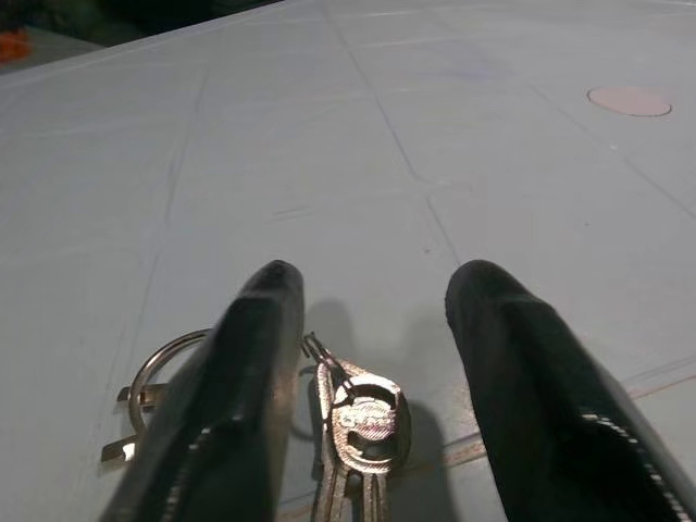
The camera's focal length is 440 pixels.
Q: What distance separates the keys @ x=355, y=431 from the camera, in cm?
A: The keys @ x=355, y=431 sits about 11 centimetres away.
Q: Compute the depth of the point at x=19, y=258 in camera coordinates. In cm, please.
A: I'd say 16 centimetres.
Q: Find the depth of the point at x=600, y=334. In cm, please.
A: About 14 centimetres from the camera.
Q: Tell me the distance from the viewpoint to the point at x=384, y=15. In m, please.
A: Roughly 0.46 metres.
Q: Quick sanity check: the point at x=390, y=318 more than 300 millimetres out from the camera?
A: No
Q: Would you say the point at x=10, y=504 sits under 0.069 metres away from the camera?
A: No
